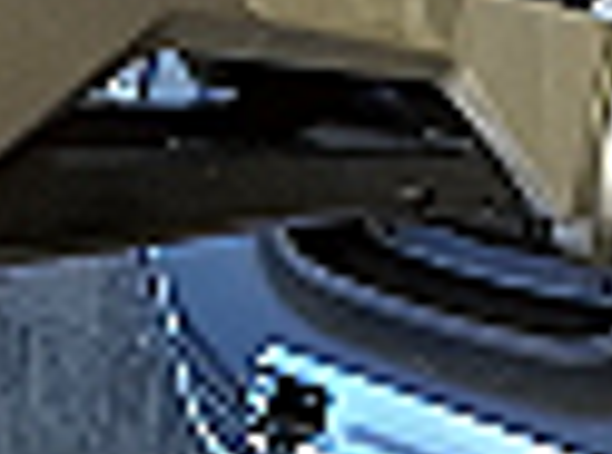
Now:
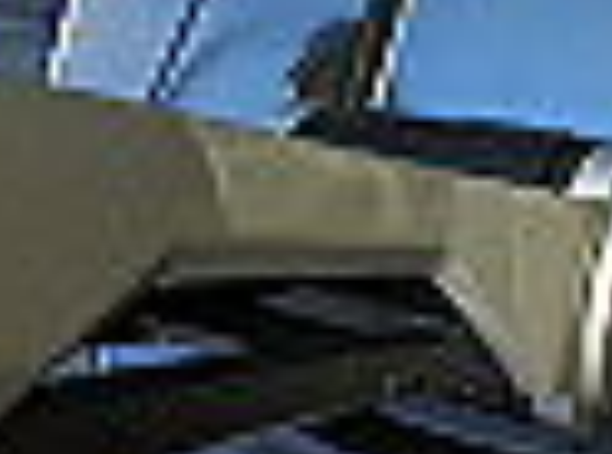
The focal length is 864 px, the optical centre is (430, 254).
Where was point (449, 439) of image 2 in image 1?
[480, 281]
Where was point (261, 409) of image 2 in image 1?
[277, 199]
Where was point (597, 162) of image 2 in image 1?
out of view
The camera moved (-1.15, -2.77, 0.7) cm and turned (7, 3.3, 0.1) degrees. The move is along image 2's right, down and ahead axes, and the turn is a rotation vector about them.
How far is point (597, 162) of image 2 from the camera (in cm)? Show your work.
In image 1: out of view, so can't triangulate
Depth by eye: about 34.8 cm
